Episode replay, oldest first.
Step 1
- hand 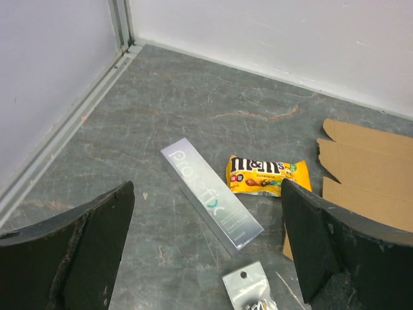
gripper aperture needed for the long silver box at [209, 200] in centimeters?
roughly 5.3 cm

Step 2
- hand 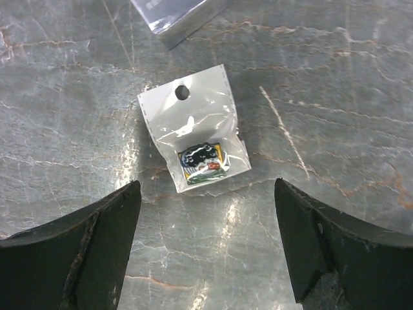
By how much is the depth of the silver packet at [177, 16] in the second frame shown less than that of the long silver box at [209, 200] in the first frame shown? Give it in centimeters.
21.6 cm

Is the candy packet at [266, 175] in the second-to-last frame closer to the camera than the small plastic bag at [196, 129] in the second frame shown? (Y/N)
N

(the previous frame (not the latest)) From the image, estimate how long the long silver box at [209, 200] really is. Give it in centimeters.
roughly 16.7 cm

